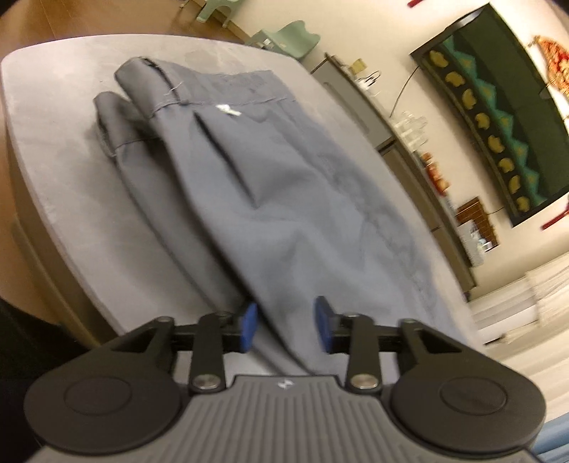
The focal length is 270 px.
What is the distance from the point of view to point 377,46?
4.621 ft

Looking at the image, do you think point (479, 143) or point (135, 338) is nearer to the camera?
point (135, 338)

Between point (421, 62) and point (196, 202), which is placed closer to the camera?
point (196, 202)

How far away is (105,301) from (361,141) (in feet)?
2.011

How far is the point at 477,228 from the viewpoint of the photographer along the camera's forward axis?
167.3 cm

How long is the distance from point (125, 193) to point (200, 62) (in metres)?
0.252

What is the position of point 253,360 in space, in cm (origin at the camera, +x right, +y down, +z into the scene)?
(-2.1, 7.6, 15.4)

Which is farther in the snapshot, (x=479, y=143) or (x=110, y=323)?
(x=479, y=143)

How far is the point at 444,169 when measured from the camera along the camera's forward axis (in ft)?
5.411

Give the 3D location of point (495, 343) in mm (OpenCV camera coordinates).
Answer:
(1780, 886, 1615)

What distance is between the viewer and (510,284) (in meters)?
1.538

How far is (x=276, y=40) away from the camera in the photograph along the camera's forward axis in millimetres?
1402

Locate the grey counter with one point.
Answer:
[53, 150]

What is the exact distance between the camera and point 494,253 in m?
1.720

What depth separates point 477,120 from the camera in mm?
1283

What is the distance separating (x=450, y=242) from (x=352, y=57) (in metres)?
1.452

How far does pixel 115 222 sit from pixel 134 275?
36mm

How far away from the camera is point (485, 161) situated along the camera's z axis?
1397 millimetres

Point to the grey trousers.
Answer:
(270, 199)
